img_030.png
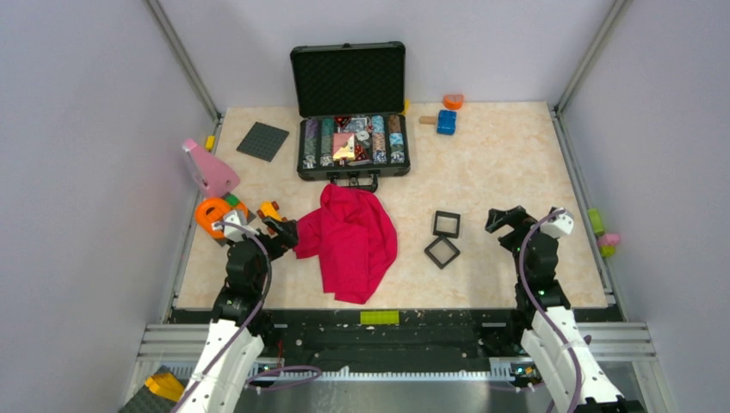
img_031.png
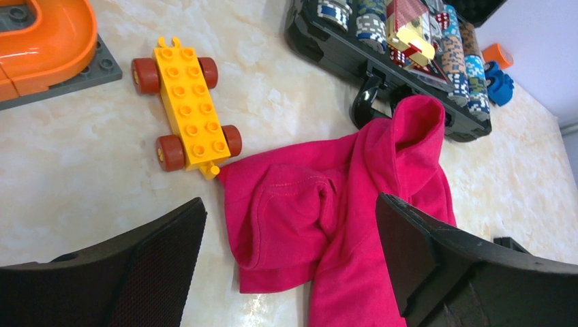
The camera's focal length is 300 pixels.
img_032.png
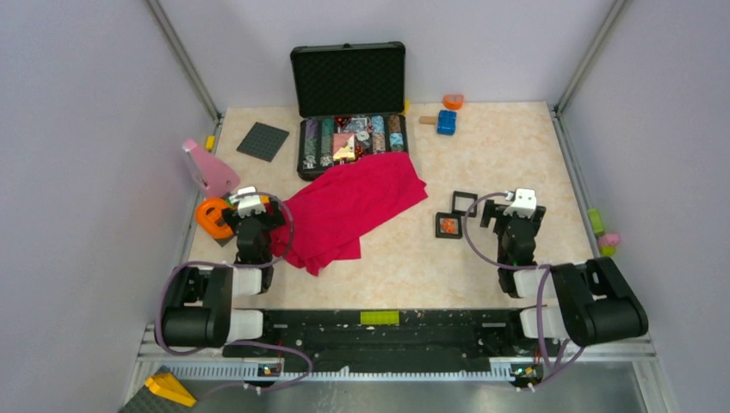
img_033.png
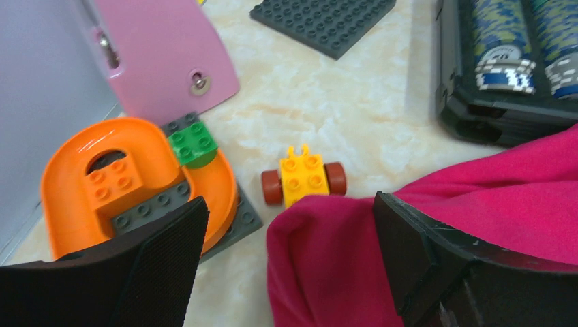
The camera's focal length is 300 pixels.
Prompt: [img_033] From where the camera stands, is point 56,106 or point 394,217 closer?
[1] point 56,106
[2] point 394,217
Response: 2

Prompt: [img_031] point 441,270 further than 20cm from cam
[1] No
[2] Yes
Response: 1

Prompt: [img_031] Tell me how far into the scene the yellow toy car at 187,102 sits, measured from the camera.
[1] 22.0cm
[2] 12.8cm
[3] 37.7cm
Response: 1

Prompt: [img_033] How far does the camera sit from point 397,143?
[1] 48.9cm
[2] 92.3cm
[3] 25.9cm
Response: 3

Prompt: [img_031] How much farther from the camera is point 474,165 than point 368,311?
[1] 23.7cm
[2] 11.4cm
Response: 1

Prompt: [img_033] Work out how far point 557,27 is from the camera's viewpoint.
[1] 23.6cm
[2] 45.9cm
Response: 1

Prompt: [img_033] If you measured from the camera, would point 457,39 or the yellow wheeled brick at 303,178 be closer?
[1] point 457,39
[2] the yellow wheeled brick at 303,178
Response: 2

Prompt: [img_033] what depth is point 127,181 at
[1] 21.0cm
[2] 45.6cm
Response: 1

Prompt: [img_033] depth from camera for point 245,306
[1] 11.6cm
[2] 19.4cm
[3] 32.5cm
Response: 2

